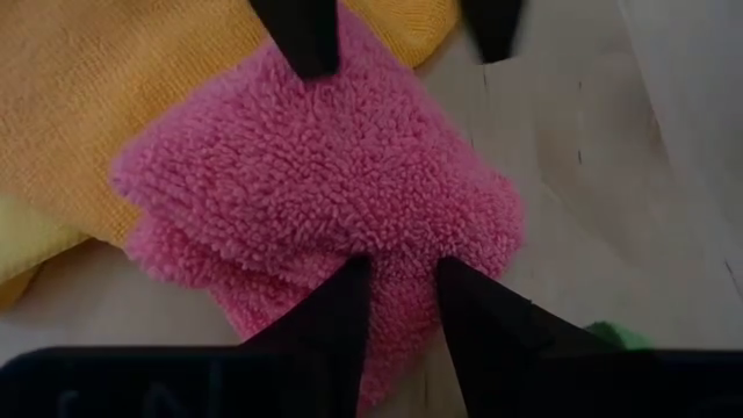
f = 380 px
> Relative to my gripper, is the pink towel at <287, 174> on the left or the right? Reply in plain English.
Relative to my fingers, the pink towel at <287, 174> is on my left.
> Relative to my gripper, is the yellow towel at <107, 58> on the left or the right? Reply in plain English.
Relative to my fingers, the yellow towel at <107, 58> is on my left.
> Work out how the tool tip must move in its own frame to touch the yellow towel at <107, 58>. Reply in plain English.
Measured from the fingertips in gripper coordinates, the yellow towel at <107, 58> lies 98mm left, 61mm up and 35mm forward.
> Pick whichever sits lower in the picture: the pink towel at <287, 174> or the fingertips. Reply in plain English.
The fingertips are lower in the picture.
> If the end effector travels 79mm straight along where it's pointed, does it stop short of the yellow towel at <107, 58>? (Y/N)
N
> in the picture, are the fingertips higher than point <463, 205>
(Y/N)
N.
